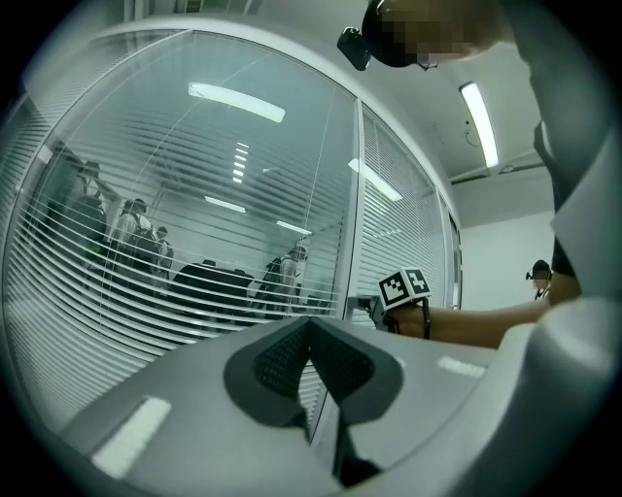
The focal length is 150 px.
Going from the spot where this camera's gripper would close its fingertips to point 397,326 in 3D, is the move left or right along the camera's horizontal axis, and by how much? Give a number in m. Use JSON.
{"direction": "right", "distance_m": 0.169}

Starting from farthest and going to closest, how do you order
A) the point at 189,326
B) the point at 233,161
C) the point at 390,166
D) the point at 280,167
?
the point at 390,166, the point at 280,167, the point at 233,161, the point at 189,326

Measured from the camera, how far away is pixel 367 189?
553mm

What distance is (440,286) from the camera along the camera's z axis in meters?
0.844

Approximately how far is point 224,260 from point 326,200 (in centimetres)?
32.9

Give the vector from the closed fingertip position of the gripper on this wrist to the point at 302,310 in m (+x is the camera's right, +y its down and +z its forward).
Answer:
(-0.030, 0.107, 0.249)

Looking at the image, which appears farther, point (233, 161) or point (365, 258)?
point (365, 258)

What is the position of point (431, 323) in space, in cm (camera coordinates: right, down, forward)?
(21.7, 13.8, 20.4)

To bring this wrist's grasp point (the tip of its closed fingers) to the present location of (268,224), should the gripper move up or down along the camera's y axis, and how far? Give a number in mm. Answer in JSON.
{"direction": "up", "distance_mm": 110}

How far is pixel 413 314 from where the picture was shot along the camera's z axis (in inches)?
8.97

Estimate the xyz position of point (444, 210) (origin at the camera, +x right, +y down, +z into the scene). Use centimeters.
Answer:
(131.3, -37.1, 112.6)

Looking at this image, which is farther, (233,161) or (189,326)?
(233,161)

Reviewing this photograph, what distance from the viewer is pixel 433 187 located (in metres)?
1.043

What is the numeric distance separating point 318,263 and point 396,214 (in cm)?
49.6

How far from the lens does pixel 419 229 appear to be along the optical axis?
0.751m

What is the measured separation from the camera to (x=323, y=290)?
39.7 cm

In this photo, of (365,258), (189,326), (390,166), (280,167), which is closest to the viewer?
(189,326)

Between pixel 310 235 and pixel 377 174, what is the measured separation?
1.626 ft

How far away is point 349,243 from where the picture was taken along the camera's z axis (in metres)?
0.454

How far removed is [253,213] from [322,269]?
0.765 feet

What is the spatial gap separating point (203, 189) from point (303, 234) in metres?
0.269

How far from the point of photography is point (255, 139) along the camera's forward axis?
349 millimetres

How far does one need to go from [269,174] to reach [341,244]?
29.2cm

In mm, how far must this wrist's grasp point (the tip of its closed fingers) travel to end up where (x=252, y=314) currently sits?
254

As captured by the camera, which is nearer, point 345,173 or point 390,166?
point 345,173

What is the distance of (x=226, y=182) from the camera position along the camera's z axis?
0.305m

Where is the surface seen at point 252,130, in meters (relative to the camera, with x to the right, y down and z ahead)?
(-0.173, -0.345, 0.346)
